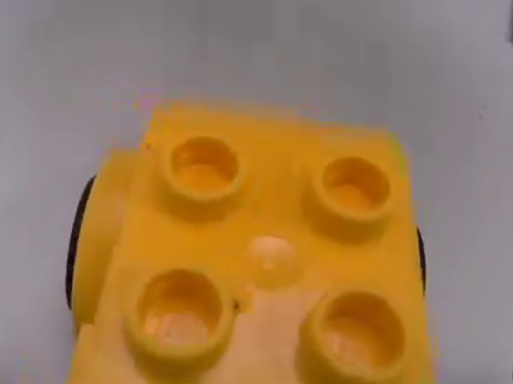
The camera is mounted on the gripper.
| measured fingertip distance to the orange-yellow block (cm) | 3.1 |
